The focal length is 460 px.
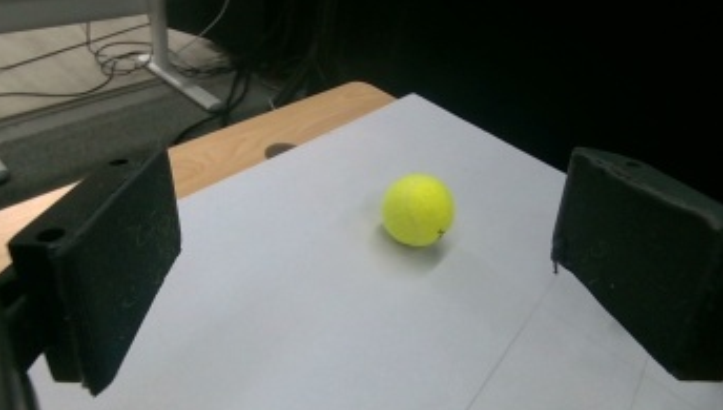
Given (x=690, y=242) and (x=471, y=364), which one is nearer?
(x=690, y=242)

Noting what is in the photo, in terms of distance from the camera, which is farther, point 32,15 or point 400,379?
point 32,15

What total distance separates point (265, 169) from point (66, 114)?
4.975 feet

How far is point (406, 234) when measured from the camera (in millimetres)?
406

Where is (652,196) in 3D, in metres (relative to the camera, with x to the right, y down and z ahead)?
(0.049, -0.001, 0.078)

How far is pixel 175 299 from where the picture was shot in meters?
0.335

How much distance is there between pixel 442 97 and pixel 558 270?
1.065m

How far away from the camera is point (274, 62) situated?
187.4cm

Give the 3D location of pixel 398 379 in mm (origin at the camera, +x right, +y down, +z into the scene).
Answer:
(26, 125, 326)

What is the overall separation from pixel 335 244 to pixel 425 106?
0.341 m

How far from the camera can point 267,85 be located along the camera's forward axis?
2.059 meters

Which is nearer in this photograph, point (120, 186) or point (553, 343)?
point (120, 186)

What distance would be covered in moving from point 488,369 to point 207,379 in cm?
20.6

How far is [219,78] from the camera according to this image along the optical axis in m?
2.027

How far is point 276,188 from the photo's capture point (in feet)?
1.508

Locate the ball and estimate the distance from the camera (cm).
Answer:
(417, 209), 39.6 cm

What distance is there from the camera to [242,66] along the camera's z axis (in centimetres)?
206.1

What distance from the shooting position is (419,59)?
57.73 inches
